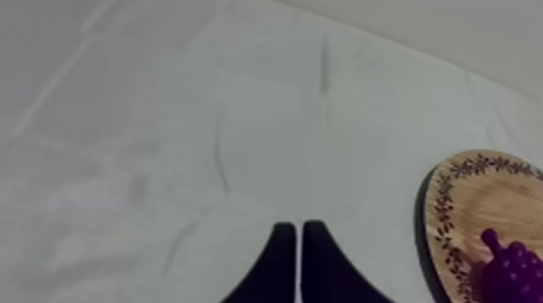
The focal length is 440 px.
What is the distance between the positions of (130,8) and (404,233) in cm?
43.4

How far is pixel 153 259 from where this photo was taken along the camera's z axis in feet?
1.017

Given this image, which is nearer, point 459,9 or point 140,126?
point 140,126

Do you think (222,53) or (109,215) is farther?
(222,53)

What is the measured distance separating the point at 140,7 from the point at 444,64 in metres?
0.465

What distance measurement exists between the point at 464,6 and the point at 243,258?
514mm

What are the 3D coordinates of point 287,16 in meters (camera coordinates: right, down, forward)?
(0.023, -0.197, 0.619)

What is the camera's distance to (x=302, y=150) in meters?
0.429

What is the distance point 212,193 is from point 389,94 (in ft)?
0.938

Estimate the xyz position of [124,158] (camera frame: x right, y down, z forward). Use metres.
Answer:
(-0.129, 0.006, 0.370)

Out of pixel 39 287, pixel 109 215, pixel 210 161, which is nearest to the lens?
pixel 39 287

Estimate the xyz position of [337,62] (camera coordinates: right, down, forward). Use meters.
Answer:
(0.086, -0.116, 0.561)

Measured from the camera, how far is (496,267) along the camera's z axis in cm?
31.6

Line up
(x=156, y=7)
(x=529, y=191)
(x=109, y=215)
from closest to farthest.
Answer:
(x=109, y=215)
(x=529, y=191)
(x=156, y=7)

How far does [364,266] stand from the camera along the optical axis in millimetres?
343

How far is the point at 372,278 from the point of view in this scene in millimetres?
333

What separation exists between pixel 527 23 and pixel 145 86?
0.570 m

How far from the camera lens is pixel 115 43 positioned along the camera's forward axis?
0.480 metres

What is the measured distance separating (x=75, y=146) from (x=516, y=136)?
0.558 m

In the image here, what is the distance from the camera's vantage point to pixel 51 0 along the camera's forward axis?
51.4 cm

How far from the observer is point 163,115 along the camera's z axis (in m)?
0.418

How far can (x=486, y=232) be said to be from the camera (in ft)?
1.193

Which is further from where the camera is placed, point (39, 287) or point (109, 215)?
point (109, 215)
